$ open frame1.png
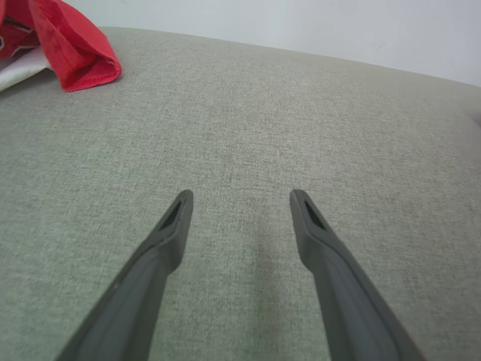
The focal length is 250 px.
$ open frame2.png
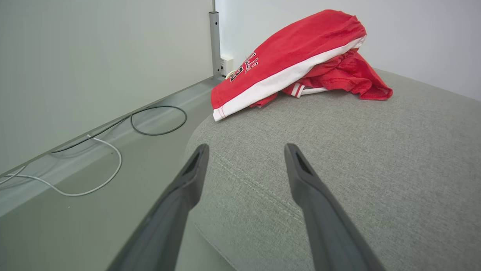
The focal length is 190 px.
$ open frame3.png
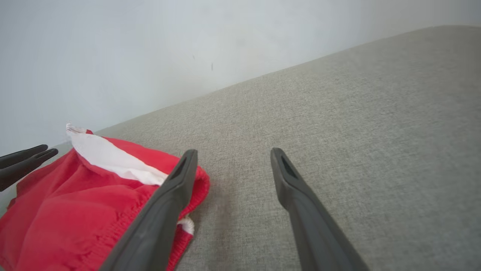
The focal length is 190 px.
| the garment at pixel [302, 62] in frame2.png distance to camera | 0.283 m |
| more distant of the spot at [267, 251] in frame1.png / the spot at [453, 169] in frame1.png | The spot at [453, 169] in frame1.png |
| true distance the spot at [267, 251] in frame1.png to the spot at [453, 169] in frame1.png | 0.181 m |
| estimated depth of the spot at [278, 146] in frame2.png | 0.240 m |
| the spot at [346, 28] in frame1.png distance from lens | 0.526 m |
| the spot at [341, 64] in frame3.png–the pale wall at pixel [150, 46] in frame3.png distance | 0.415 m |
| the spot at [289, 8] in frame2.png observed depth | 0.693 m |
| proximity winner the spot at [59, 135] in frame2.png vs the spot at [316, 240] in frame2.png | The spot at [316, 240] in frame2.png |
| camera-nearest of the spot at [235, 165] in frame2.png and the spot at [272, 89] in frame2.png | The spot at [235, 165] in frame2.png |
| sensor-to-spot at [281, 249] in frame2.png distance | 0.186 m |
